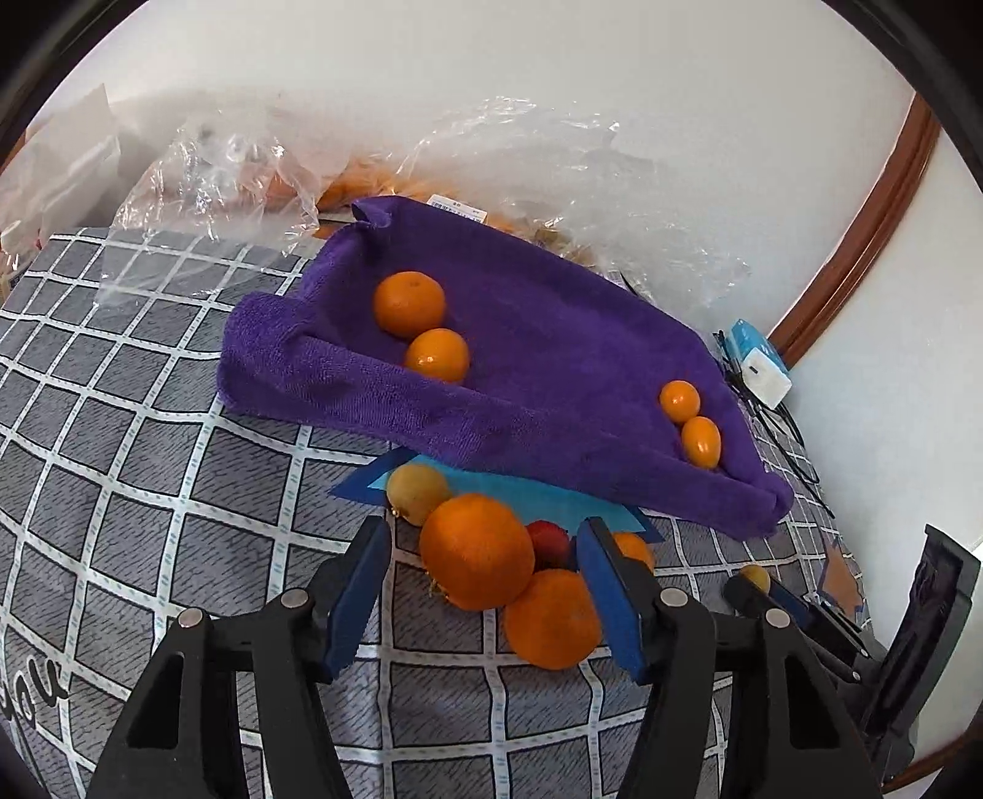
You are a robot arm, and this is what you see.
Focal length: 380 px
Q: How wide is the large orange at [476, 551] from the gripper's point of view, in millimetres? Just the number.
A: 35
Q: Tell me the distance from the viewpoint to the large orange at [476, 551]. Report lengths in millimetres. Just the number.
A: 117
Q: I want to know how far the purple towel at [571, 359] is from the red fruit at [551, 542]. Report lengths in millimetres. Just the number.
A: 154
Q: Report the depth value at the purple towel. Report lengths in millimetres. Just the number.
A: 264
